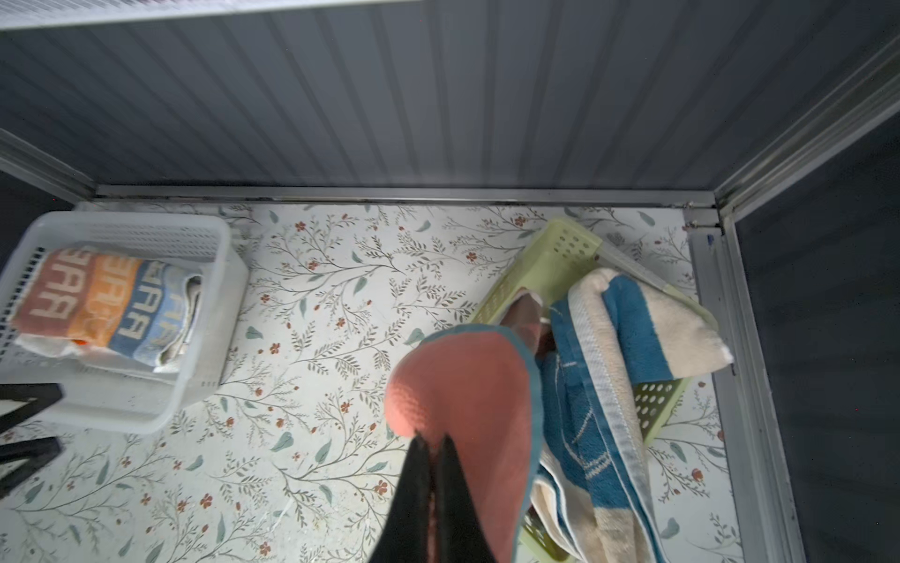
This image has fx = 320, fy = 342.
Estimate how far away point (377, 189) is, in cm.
56.1
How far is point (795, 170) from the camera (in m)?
0.389
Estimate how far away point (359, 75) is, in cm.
36.8
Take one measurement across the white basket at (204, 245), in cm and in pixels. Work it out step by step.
Actual size ≈ 28.6 cm
Edges: (120, 431), (125, 212)
Size in the image = √((125 - 120)² + (431 - 212)²) = 219 px
